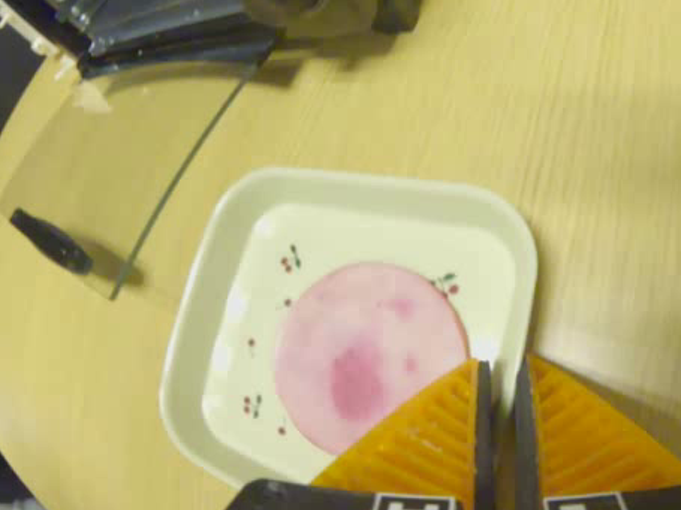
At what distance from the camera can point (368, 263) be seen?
177 millimetres

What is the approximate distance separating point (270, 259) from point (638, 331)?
0.484ft

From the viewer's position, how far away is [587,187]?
0.147 meters

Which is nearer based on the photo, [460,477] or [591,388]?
[460,477]

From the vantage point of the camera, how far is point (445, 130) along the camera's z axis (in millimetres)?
185

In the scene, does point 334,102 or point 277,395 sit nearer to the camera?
point 277,395

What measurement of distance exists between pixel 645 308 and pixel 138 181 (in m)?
0.299

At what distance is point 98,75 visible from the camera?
1.200 ft

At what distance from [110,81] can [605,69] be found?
1.429 feet

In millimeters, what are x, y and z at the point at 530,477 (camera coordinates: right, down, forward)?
(35, 56, 86)

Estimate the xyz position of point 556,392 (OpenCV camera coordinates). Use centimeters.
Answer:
(5.5, 4.5, 11.7)

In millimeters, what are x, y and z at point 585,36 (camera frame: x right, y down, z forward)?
(100, -105, 163)

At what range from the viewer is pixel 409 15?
209 mm

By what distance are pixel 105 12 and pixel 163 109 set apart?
156 millimetres

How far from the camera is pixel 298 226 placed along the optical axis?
8.06 inches

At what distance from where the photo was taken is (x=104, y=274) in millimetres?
292

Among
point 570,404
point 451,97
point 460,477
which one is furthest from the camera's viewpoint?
point 451,97

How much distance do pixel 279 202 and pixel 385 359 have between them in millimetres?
92

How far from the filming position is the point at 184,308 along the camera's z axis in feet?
0.661

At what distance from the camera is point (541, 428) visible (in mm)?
103

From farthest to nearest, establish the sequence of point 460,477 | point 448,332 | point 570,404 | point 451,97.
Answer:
point 451,97, point 448,332, point 570,404, point 460,477

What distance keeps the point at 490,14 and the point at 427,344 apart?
17.3 centimetres

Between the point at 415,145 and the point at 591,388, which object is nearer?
the point at 591,388
